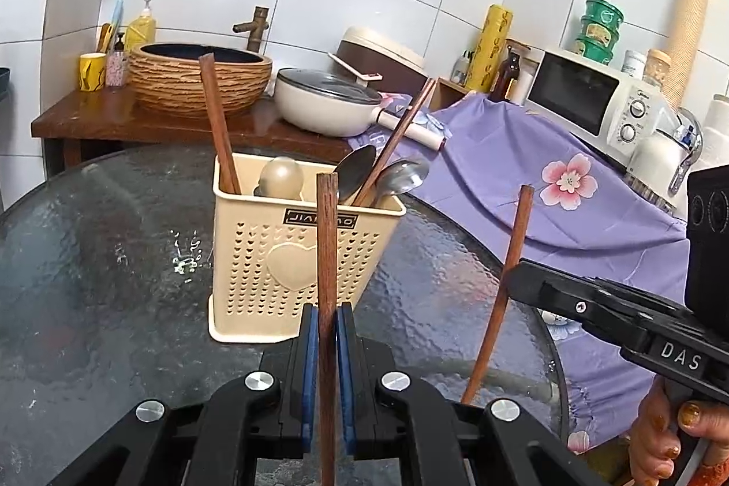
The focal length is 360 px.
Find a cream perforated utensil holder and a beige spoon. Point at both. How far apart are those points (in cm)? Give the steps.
Cream perforated utensil holder: pixel (298, 260), depth: about 26.7 cm
Beige spoon: pixel (280, 176), depth: about 28.8 cm
Gap across the image: about 6.8 cm
Depth gap = 28.8 - 26.7 = 2.1 cm
Total distance = sqrt(gap across the image^2 + depth gap^2) = sqrt(6.8^2 + 2.1^2) = 7.1 cm
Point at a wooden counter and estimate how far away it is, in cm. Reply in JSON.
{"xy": [98, 119], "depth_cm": 66.5}
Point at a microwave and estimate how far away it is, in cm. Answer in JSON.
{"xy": [595, 98], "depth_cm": 76.2}
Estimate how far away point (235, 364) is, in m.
0.290
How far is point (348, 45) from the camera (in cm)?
100.6
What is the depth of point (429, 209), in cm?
68.1
